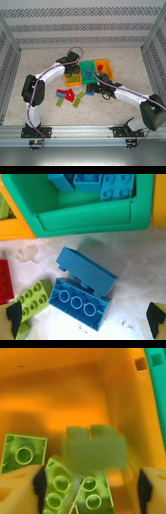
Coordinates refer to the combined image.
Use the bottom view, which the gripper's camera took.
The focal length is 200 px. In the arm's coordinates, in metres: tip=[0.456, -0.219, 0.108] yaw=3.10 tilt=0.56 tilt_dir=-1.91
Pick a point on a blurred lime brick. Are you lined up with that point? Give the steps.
Blurred lime brick: pixel (93, 449)
Going straight down, the gripper lands at: (83, 462)
Offset right in the picture ≈ 0.006 m
Offset up in the picture ≈ 0.008 m
Picture right, in the arm's axes = (cos(yaw), sin(yaw)) = (cos(3.10), sin(3.10)) = (-0.999, 0.042)
Picture up, in the arm's axes = (-sin(yaw), cos(yaw)) = (-0.042, -0.999)
Move = offset right * picture right + offset up * picture up = 0.006 * (-0.999, 0.042) + 0.008 * (-0.042, -0.999) = (-0.006, -0.008) m
Target = tip + move = (0.456, -0.219) + (-0.006, -0.008) = (0.450, -0.227) m
Length of the move = sqrt((-0.006)^2 + (-0.008)^2) = 0.010 m
Lined up (within 0.02 m)? 0.010 < 0.02, so yes
